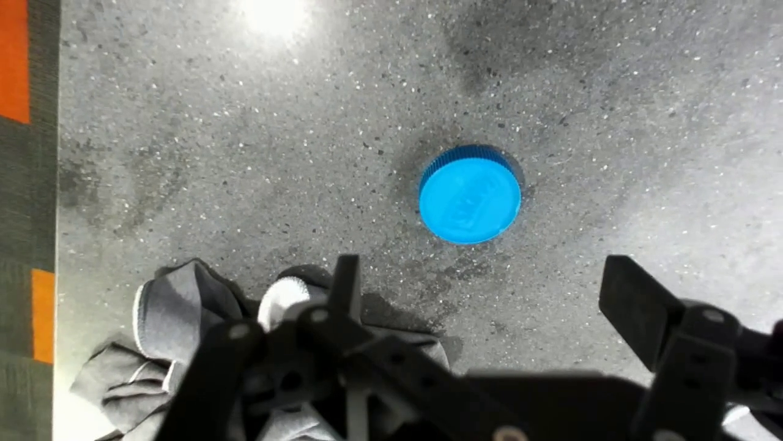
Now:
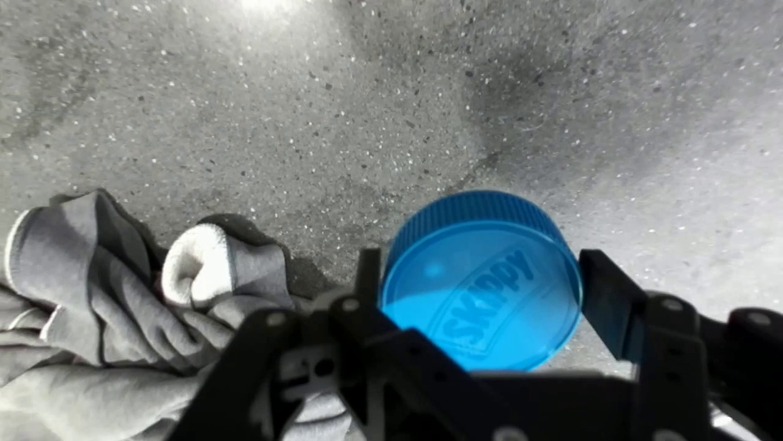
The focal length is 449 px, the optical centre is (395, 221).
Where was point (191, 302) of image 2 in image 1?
hidden
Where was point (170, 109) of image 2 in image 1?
[249, 188]
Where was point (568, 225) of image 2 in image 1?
[606, 236]
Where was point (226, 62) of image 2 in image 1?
[293, 145]
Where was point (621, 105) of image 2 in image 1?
[641, 131]
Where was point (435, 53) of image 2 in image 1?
[469, 113]
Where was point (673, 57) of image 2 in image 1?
[683, 87]
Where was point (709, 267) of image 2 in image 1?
[744, 257]
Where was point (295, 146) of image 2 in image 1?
[356, 203]
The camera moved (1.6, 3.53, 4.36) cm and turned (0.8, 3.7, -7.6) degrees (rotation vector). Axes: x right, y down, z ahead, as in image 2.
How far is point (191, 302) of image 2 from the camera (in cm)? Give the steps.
Same point in image 1: hidden, so can't triangulate
Estimated depth ~ 31.4 cm
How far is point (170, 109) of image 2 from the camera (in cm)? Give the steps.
Same point in image 1: (249, 188)
Lens distortion: small
Without the rotation = (249, 188) rotated by (-0.8, -3.7, 7.6) degrees = (222, 172)
Parallax in y = 172 - 109 = 63 px
Pixels from centre = 172 - 221 = -49 px
Depth = (focal length * move down - pixels from centre * move ahead) / parallax = (449 * 3.53 - (-49) * 4.36) / 63 = (1584.97 - (-213.64)) / 63 = 1798.61 / 63 = 28.5 cm
